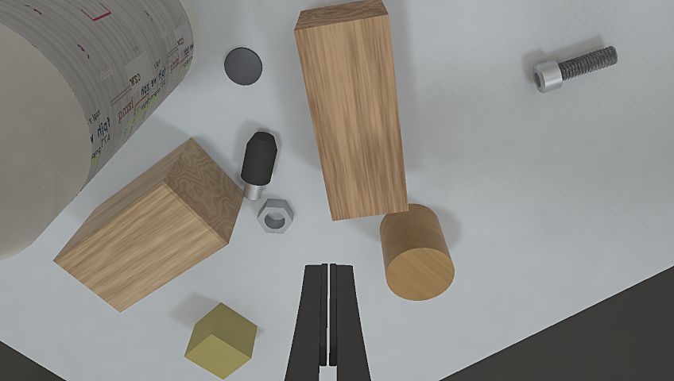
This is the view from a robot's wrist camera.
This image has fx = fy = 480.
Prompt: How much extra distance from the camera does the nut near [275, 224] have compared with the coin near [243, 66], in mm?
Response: 48

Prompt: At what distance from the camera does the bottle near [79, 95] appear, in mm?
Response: 132

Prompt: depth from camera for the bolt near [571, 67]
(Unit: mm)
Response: 244

